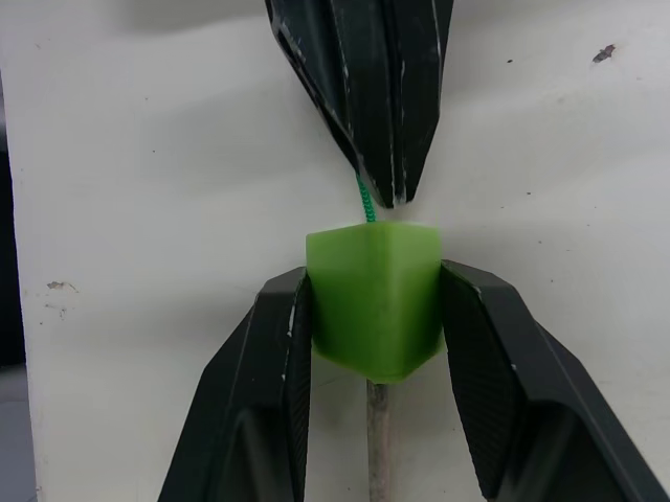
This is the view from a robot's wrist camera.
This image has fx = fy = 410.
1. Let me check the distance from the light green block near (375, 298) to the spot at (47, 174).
~3.7in
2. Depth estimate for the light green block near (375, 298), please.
~3.1in
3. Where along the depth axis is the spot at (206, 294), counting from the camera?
~4.0in
